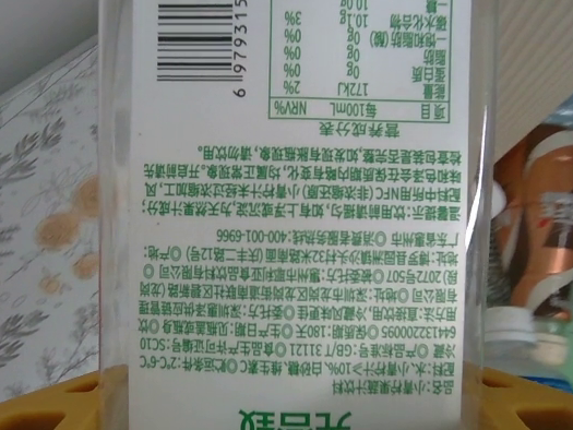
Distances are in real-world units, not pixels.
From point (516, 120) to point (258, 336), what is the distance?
0.231 metres

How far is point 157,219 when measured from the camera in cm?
6.5

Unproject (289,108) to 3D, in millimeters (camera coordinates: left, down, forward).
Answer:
(0, -16, 65)

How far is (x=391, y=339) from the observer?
6.5 cm

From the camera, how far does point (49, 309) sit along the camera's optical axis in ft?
0.948

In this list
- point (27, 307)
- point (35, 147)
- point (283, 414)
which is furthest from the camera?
point (35, 147)

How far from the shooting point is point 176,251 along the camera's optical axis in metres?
0.065

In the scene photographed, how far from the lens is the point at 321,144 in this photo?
0.065 m

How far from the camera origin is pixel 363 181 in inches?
2.58

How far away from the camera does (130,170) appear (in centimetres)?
6.6

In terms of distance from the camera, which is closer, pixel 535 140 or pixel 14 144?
pixel 535 140

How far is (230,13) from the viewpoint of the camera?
0.066 m

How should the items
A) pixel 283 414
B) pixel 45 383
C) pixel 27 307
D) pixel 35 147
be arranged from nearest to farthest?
pixel 283 414 → pixel 45 383 → pixel 27 307 → pixel 35 147

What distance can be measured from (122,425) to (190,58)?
5.8cm

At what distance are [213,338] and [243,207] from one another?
0.020 m

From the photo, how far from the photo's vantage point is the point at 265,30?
0.215ft

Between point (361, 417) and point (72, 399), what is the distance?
0.050 meters

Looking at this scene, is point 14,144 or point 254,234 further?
point 14,144

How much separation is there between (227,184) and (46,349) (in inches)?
10.88

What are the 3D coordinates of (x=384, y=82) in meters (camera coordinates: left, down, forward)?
(-0.015, -0.020, 0.066)

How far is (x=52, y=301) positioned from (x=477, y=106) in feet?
1.001

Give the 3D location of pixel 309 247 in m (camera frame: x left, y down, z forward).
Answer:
(-0.003, 0.005, 0.065)
